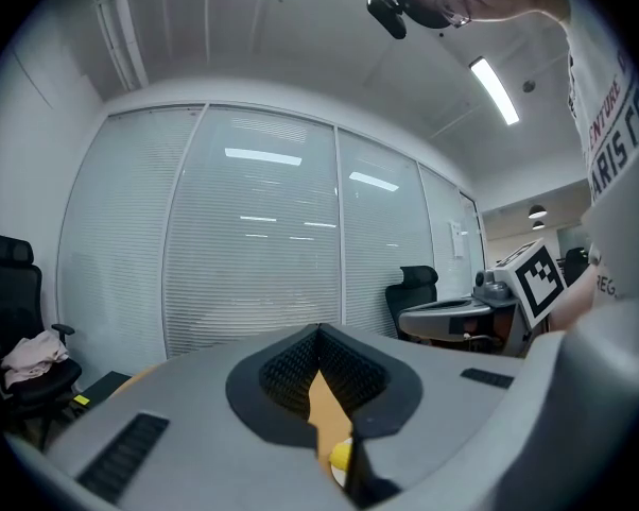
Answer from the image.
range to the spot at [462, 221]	178.3 centimeters.
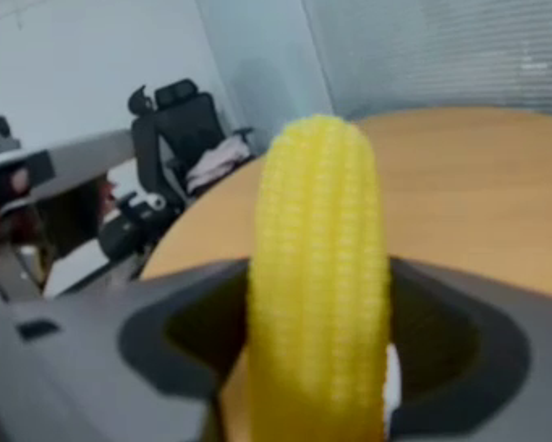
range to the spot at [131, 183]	178.9 centimeters.
